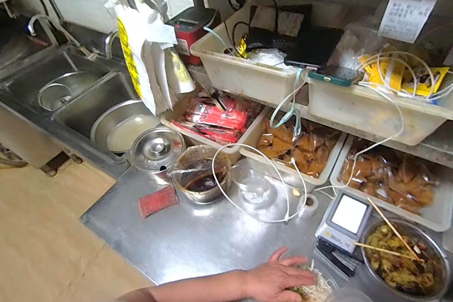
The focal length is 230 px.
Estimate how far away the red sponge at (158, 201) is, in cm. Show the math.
Opposite edges: (139, 209), (176, 193)
Real size ≈ 13.2 cm
Apparent size = √((176 - 139)² + (209 - 193)²) = 40 px
Depth = focal length × real size / apparent size = 230 × 13.2 / 40 = 75.9 cm
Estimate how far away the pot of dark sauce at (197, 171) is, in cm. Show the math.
Opposite edges: (170, 174), (229, 174)
Real size ≈ 19.4 cm
Apparent size = 229 - 170 = 59 px
Depth = focal length × real size / apparent size = 230 × 19.4 / 59 = 75.6 cm
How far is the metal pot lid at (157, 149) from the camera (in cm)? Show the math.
Opposite edges: (130, 149), (185, 149)
Real size ≈ 18.7 cm
Apparent size = 185 - 130 = 55 px
Depth = focal length × real size / apparent size = 230 × 18.7 / 55 = 78.2 cm
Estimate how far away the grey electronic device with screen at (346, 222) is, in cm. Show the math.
Opposite edges: (356, 197), (332, 244)
Real size ≈ 14.0 cm
Apparent size = √((356 - 332)² + (244 - 197)²) = 53 px
Depth = focal length × real size / apparent size = 230 × 14.0 / 53 = 60.8 cm
